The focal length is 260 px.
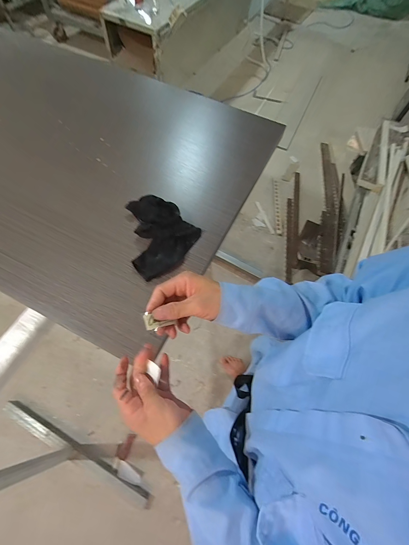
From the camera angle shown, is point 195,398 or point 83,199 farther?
point 195,398

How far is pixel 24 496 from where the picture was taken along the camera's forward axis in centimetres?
107.8

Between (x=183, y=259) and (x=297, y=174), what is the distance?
6.143 feet

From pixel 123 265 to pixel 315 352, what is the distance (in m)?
0.405

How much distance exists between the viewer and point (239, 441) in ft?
1.553

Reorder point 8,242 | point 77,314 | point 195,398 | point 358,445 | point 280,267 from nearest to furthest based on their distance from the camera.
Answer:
point 358,445, point 77,314, point 8,242, point 195,398, point 280,267

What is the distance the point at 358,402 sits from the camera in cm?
24.5

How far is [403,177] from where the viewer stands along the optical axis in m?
1.691

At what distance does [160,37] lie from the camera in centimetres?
144.4

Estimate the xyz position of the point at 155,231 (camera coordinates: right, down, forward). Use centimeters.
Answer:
(-10.6, -8.9, 56.5)

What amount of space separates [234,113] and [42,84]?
0.599m

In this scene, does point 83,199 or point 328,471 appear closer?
point 328,471

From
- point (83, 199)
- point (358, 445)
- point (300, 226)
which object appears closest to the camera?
point (358, 445)

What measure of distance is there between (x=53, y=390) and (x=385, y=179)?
227.4 centimetres

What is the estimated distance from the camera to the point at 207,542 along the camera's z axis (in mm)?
300

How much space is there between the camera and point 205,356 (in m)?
1.392

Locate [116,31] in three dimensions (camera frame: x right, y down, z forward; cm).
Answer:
(-53.3, -146.5, 157.1)

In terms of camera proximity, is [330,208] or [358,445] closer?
[358,445]

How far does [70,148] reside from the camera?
72.3 cm

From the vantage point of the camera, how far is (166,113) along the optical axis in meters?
0.791

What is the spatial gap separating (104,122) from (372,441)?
3.075ft

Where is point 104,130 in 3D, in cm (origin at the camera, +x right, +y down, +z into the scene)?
(-30.1, -42.7, 78.0)

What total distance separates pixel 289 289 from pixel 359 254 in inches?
53.18
